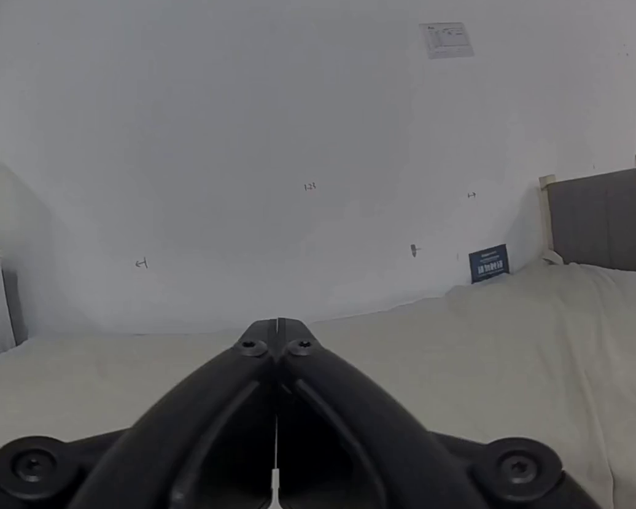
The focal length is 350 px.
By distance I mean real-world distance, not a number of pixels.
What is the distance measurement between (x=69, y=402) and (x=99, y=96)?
1131 mm

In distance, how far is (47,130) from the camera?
1.092 metres

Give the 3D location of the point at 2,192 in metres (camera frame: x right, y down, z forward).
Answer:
(-1.380, -0.187, 1.099)

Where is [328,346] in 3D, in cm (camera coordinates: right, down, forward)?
(3.1, 25.0, 94.3)

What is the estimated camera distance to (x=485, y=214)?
4.206ft

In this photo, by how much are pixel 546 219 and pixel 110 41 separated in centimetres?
195.1

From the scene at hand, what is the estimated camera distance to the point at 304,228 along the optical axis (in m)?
1.221

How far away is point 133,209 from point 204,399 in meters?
1.282

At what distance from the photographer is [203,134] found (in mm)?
1158

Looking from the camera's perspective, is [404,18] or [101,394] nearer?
[101,394]

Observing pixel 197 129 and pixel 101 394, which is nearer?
pixel 101 394

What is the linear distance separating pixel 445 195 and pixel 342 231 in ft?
1.364

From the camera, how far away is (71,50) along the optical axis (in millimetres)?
1058

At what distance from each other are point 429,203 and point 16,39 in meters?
2.041

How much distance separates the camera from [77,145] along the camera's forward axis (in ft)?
3.657

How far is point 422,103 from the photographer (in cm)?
121.7

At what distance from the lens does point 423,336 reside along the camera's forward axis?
0.893m

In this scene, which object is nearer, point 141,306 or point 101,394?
point 101,394

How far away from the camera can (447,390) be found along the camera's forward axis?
2.001ft

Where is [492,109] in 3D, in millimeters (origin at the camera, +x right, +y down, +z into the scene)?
(736, -548, 1245)

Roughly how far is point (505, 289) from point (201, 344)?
98.3 cm
